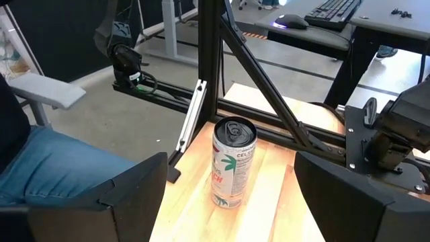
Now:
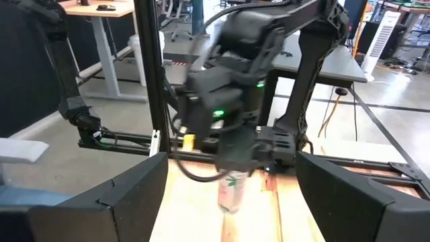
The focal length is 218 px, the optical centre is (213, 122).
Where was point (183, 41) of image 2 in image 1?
[251, 9]
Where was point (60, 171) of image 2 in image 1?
[110, 120]
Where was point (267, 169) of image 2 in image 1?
[352, 166]
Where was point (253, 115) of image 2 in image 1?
moved
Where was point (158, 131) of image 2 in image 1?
[204, 82]
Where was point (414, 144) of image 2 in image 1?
out of view
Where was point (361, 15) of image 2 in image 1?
out of view
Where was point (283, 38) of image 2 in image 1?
moved
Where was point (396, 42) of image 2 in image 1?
out of view
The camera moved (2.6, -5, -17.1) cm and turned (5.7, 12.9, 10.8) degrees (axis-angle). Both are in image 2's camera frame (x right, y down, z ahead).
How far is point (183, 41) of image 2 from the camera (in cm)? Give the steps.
Match in image 1: (251, 9)
Lens distortion: small
With the camera's turn undone = (251, 9) rotated by (-5.7, -12.9, -10.8) degrees = (182, 35)
Parallax in y = 35 - 41 = -6 px, too small to triangulate
Estimated depth ≈ 456.0 cm
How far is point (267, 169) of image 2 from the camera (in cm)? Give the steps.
Match in image 1: (352, 166)
Lens distortion: small
With the camera's turn undone = (352, 166) rotated by (-5.7, -12.9, -10.8) degrees = (300, 163)
Parallax in x = 300 - 267 = 33 px
Pixels from centre = 300 - 213 = 87 px
Depth = (focal length * move right - pixels from centre * move ahead) / parallax = (218 * 2.6 - 87 * (-17.1)) / 33 = (566.8 - (-1487.7)) / 33 = 2054.5 / 33 = 62.3 cm
